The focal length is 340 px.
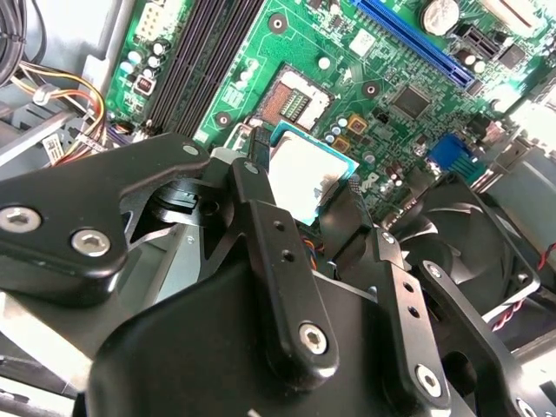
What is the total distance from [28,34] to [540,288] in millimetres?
335

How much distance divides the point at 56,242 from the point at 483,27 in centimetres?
24.8

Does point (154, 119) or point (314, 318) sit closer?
point (314, 318)

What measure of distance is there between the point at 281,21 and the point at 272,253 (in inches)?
7.20

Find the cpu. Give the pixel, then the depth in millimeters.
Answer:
(305, 174), 145 millimeters

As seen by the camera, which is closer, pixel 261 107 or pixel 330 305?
pixel 330 305

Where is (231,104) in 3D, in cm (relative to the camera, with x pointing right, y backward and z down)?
(-3.2, -24.4, -7.3)

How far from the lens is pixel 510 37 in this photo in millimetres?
201

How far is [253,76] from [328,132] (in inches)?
2.59

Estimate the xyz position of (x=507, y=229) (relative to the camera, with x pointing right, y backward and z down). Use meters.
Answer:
(0.113, -0.166, 0.011)

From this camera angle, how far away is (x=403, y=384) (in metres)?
0.07

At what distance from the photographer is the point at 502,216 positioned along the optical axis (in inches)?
7.41

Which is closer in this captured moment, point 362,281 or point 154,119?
point 362,281

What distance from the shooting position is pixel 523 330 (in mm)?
148

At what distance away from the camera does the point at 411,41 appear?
208 mm

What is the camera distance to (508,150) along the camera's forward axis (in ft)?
0.70

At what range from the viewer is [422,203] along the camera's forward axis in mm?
222

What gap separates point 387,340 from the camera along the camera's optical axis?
0.08 meters
